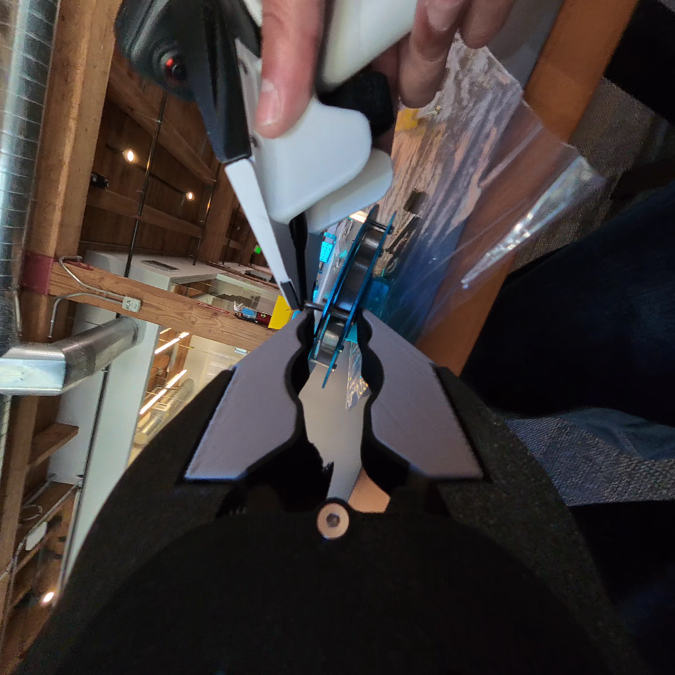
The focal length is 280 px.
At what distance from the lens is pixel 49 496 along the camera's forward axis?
4187mm

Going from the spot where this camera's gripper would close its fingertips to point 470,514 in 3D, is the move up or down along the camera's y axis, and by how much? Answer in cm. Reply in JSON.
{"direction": "down", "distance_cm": 4.9}

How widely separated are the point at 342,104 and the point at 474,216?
75mm

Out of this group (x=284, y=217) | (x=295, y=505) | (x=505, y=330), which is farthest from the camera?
(x=505, y=330)

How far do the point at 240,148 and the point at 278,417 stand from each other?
10.1cm

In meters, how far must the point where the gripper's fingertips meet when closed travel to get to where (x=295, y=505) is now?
0.13

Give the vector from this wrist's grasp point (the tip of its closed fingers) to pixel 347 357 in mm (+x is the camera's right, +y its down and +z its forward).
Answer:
(9, 32, 99)

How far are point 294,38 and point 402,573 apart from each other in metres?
0.14

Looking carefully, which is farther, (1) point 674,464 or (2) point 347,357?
(1) point 674,464

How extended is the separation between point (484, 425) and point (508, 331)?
0.24m

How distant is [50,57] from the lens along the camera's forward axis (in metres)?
1.91

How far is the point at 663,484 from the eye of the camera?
528 millimetres

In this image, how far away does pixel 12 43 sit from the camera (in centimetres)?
174.9

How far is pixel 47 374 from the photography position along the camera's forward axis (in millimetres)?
2439

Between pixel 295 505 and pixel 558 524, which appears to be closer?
pixel 558 524

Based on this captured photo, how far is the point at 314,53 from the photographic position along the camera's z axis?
0.10 metres

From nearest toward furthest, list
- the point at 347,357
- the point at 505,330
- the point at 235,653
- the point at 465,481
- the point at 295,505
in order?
1. the point at 235,653
2. the point at 465,481
3. the point at 295,505
4. the point at 347,357
5. the point at 505,330

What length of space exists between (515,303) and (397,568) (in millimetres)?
284

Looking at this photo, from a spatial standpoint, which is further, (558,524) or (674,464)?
(674,464)

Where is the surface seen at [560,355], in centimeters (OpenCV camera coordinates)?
(18.2, 1.5, 23.2)

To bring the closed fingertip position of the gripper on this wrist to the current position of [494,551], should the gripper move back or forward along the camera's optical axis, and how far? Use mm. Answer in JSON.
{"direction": "back", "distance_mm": 105}

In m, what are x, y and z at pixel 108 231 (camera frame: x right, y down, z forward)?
(-3.271, -1.507, 4.038)

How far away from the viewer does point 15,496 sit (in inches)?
119.38

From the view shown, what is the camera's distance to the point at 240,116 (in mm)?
105

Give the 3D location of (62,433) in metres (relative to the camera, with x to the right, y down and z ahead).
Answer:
(-3.962, 1.383, 4.073)

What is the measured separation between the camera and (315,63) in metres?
0.10

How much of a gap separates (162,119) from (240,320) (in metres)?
3.38
